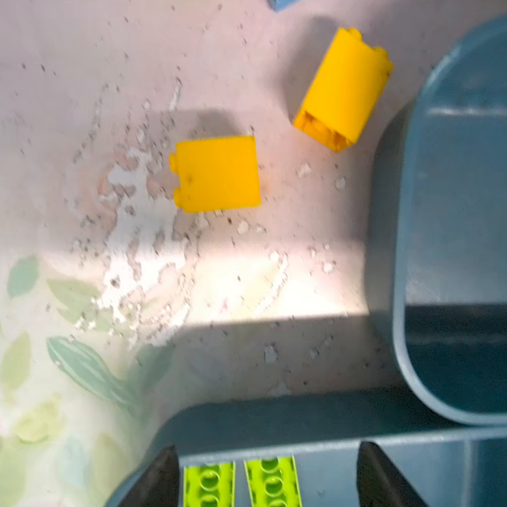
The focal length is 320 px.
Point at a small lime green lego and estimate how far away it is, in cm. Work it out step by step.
Location: (271, 475)
Endpoints: (251, 500), (298, 491)
Apparent size = √((298 − 251)² + (500 − 491)²) = 48 px
Real size ≈ 3.0 cm
Distance from the camera = focal length × real size / apparent size = 320 × 3.0 / 48 = 20.0 cm
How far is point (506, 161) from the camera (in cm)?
19.6
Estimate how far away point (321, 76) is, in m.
0.154
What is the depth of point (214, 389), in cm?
21.0
